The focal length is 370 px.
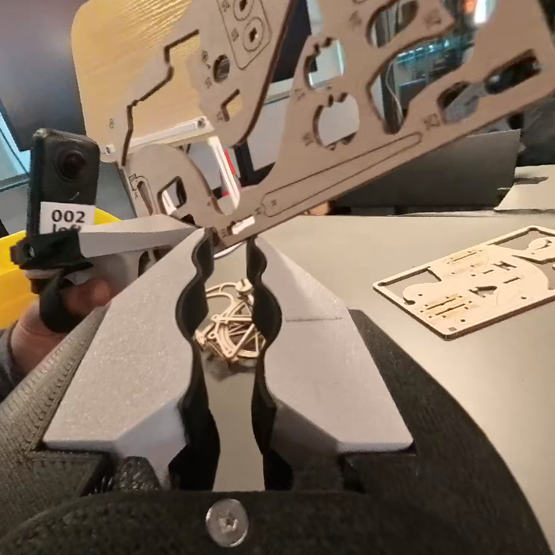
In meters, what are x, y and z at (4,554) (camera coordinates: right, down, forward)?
(-0.036, 0.036, 0.044)

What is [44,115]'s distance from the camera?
3.779ft

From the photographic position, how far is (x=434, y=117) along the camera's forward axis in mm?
89

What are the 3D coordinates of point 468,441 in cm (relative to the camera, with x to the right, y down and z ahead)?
(3.2, 2.8, 7.0)

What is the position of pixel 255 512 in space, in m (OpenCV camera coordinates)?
(-0.004, 0.033, 0.052)

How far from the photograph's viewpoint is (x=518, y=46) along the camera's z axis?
7.8cm

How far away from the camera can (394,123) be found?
60.6 cm

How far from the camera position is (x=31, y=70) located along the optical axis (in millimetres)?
1101

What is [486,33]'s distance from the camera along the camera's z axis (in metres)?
0.08

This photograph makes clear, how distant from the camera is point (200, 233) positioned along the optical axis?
125 millimetres

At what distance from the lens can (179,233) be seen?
153mm

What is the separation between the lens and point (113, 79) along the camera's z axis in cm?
52.1
